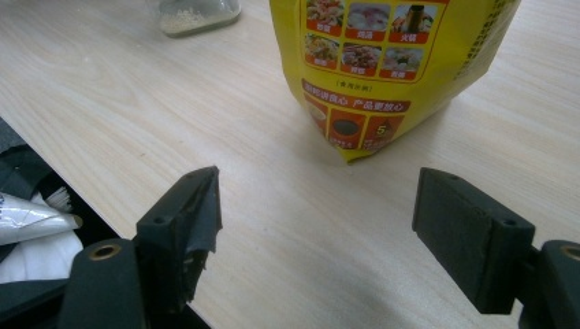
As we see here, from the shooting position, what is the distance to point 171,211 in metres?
0.069

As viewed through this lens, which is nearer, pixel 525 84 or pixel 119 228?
pixel 119 228

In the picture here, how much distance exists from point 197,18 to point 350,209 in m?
0.220

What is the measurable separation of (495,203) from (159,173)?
160 millimetres

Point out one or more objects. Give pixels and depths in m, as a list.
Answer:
- bag [382,62]: 0.113 m

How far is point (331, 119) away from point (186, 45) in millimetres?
163

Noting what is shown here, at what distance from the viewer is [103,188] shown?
16.8 cm

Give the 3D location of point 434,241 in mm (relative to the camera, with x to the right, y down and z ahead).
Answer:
(43, 23, 89)

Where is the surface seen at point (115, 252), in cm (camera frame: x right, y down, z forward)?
(-3.6, 1.8, 6.2)

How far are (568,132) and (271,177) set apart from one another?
0.577 ft

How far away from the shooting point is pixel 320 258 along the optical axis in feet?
0.457

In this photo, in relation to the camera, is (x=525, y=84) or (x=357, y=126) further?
(x=525, y=84)

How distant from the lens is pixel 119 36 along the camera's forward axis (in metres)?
0.255

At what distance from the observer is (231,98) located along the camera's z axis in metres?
0.203

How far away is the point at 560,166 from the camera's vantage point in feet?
0.528

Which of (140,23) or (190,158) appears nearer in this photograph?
(190,158)

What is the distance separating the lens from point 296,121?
7.41 inches

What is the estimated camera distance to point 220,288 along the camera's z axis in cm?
13.4
